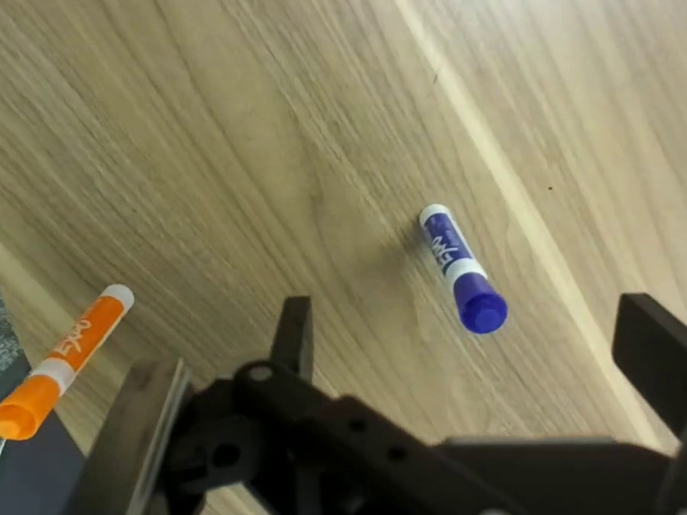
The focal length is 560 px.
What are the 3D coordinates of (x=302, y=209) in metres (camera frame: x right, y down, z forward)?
(-0.023, -0.027, 0.320)

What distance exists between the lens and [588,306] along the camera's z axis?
0.34 metres

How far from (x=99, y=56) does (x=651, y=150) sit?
298mm

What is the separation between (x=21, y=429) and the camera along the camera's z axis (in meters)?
0.23

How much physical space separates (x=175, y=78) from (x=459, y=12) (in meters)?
0.15

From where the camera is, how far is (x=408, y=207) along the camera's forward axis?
318 millimetres

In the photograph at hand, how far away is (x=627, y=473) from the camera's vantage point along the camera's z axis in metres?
0.09

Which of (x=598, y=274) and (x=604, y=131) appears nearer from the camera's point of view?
(x=604, y=131)

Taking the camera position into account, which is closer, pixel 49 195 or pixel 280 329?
pixel 280 329

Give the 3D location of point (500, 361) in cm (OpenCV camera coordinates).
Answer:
(10.1, 6.7, 35.6)

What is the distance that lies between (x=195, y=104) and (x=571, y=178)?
210 mm

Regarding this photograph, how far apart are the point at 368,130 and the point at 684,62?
169mm

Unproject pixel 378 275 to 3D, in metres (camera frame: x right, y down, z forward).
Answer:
(0.021, 0.011, 0.334)

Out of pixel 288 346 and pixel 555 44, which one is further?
pixel 555 44

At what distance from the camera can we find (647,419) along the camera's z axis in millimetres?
373

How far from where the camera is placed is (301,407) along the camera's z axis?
0.10 meters

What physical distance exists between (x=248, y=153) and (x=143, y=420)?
0.743 feet

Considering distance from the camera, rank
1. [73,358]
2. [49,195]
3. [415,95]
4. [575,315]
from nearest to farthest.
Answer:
1. [73,358]
2. [415,95]
3. [49,195]
4. [575,315]

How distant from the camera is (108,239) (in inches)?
12.96

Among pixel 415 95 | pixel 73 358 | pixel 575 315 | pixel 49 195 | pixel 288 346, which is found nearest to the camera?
pixel 288 346

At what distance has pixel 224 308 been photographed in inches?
13.53

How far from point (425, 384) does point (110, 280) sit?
0.20 meters

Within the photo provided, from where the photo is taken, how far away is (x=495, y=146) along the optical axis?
305 millimetres
